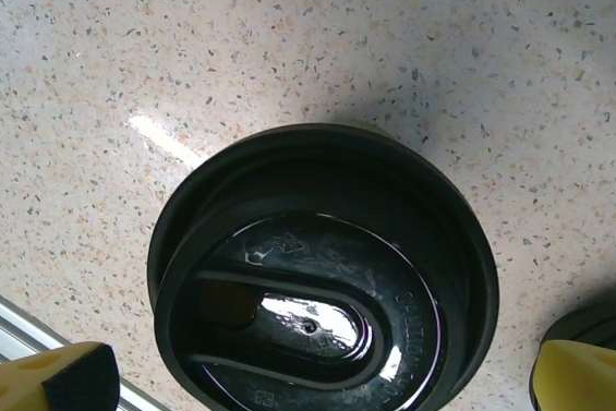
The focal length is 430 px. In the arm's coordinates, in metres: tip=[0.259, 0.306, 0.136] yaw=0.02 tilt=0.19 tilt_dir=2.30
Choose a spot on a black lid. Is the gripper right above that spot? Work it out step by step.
Black lid: pixel (313, 292)
Spot straight below the gripper: (326, 343)
Offset right in the image ~ -0.003 m
Offset up in the image ~ 0.015 m
Image right, in the arm's axes = (cos(yaw), sin(yaw)) = (cos(0.02), sin(0.02)) = (1.000, 0.020)
Image up, in the arm's axes = (-sin(yaw), cos(yaw)) = (-0.020, 1.000)
Move = offset right * image right + offset up * image up = -0.003 * (1.000, 0.020) + 0.015 * (-0.020, 1.000) = (-0.003, 0.015) m
New position = tip + move = (0.259, 0.306) + (-0.003, 0.015) = (0.256, 0.321) m
Distance to move = sqrt((-0.003)**2 + 0.015**2) = 0.015 m
Lined up (within 0.02 m)? 0.015 < 0.02, so yes
